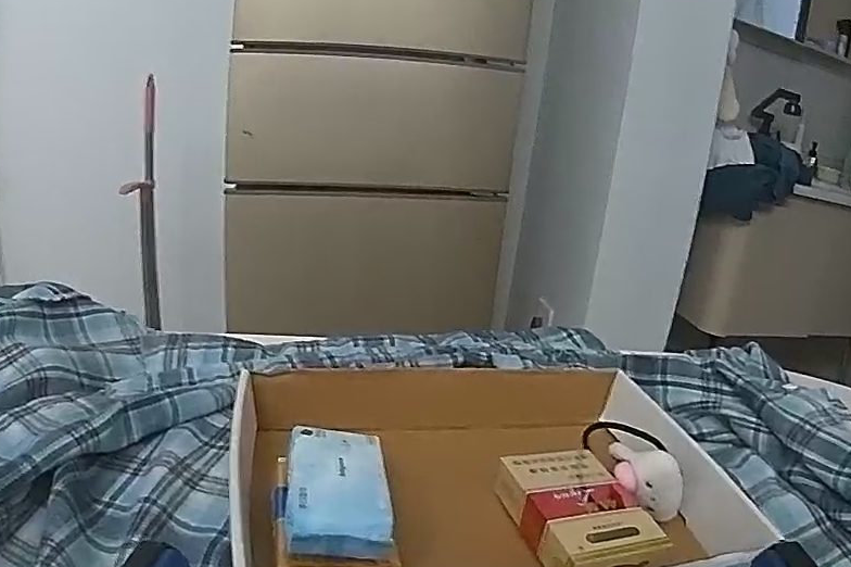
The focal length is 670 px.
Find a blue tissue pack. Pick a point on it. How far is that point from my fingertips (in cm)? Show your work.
Where the fingertips would meet: pixel (471, 526), depth ≈ 13.1 cm
Blue tissue pack: pixel (337, 480), depth ≈ 27.0 cm
Forward = object depth − fingertip depth = 27.0 − 13.1 = 13.9 cm
Right of the fingertips ≈ -5.6 cm
Down from the fingertips ≈ 1.8 cm
Straight-line distance = √(forward² + right² + down²) = √(13.9² + (-5.6)² + 1.8²) = 15.1 cm
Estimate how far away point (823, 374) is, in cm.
221.3
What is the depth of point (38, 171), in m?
1.372
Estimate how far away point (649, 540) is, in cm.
30.0
